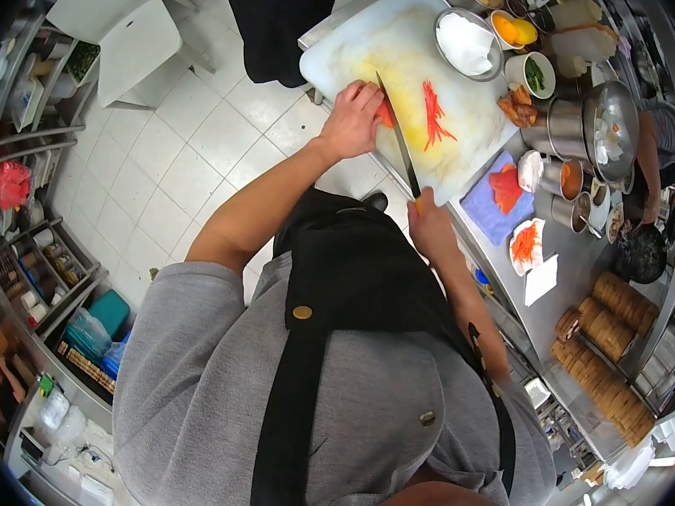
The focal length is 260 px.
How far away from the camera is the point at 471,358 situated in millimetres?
235

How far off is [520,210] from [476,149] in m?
0.22

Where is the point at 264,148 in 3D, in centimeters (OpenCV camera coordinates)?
(-35.4, -50.1, 115.1)

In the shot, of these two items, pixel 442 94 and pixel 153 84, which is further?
pixel 153 84

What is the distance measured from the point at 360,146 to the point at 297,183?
0.405ft

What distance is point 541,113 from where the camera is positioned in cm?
36.6

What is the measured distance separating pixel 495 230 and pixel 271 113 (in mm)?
1084

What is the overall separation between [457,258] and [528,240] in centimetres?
37.7

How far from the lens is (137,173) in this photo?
1.11m

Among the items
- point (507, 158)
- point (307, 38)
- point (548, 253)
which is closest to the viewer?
point (307, 38)

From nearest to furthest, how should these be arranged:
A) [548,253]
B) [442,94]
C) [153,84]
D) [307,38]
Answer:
[307,38] → [442,94] → [548,253] → [153,84]

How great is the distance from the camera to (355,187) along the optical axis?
1288mm

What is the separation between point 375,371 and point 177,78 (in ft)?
4.81

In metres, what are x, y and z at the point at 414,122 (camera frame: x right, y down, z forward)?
(0.140, -0.239, 0.424)

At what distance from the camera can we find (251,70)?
25.10 inches

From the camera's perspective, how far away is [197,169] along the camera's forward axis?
3.761 feet

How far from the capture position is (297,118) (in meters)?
1.12

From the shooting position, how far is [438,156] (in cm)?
44.8

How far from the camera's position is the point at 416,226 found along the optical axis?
403 millimetres

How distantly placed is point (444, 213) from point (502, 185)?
0.766ft

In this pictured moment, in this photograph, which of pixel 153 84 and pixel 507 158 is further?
pixel 153 84

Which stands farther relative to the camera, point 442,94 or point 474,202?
point 474,202

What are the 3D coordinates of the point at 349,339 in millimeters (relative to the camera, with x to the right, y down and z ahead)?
(9, 68, 198)
